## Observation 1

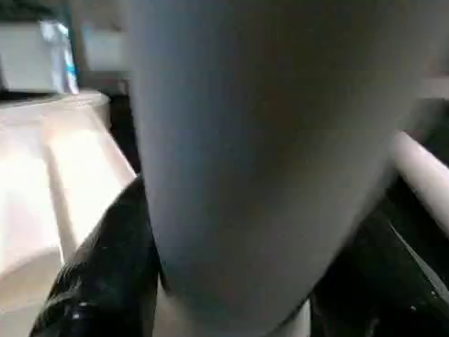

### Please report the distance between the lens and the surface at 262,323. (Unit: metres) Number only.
0.081

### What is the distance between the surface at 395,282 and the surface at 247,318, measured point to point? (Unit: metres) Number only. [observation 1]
0.031

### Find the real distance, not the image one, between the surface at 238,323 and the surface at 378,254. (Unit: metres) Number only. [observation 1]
0.033

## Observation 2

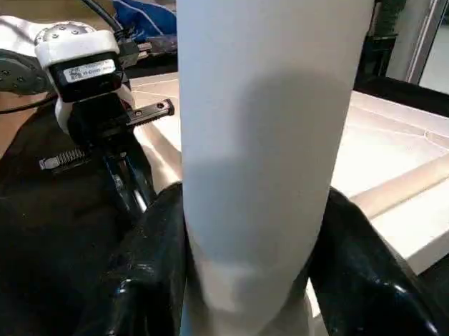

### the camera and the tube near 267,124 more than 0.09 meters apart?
no

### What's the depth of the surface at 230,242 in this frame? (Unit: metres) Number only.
0.062

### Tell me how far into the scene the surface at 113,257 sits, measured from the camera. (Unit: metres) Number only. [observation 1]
0.065

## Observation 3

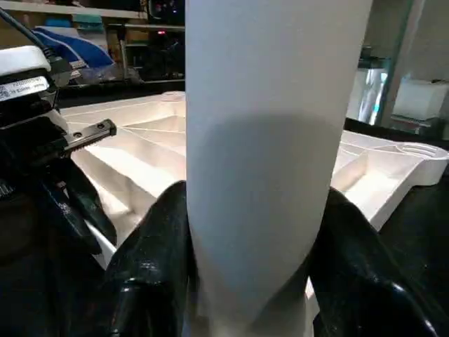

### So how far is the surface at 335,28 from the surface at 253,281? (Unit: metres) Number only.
0.056

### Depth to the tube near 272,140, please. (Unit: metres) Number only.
0.051

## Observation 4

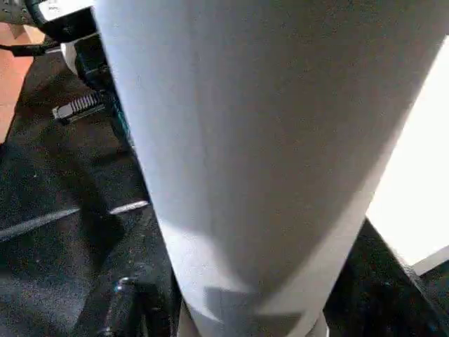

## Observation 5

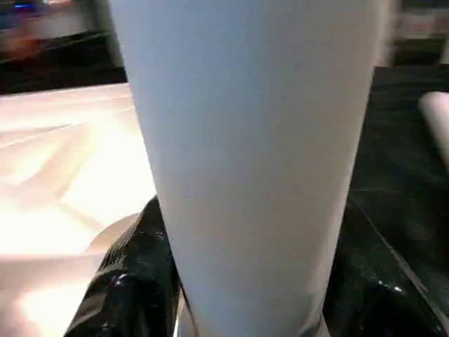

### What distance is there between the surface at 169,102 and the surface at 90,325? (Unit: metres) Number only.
0.045

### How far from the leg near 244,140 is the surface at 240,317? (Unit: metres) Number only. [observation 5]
0.050

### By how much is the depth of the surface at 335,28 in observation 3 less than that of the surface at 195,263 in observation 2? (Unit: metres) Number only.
0.024

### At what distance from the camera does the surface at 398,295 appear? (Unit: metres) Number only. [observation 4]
0.062

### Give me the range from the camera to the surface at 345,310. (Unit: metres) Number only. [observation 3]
0.058

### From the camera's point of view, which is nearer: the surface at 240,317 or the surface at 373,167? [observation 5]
surface at 240,317

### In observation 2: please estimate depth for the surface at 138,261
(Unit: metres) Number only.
0.053

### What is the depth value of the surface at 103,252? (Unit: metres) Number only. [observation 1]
0.066

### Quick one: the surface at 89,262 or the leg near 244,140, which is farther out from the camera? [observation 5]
surface at 89,262

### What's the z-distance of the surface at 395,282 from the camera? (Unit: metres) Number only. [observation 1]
0.064

